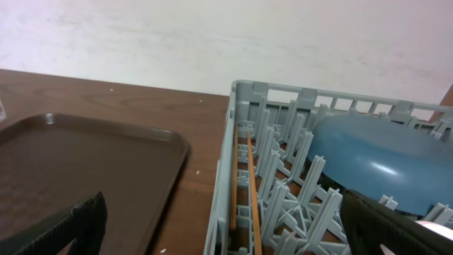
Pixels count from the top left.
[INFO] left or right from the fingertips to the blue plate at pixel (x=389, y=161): right
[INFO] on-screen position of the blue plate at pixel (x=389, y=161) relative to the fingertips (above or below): above
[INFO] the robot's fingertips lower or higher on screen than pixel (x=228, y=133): lower
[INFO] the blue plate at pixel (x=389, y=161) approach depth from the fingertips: 14.1 cm
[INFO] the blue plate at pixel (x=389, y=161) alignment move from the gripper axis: right by 18.0 cm, then down by 6.8 cm
